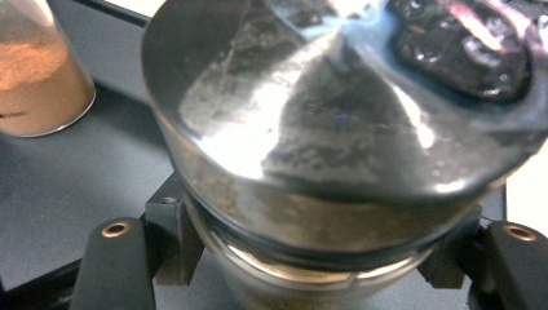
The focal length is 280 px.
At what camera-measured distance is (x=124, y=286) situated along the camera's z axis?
0.160ft

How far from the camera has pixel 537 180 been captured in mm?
214

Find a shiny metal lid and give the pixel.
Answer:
[323, 97]

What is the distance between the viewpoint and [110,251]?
0.058 m

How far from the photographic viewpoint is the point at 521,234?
6.5 cm

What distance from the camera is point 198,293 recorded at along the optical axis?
14.8 centimetres

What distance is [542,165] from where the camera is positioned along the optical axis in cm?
22.2

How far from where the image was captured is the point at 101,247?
5.9cm

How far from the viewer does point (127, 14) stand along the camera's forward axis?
0.312 metres
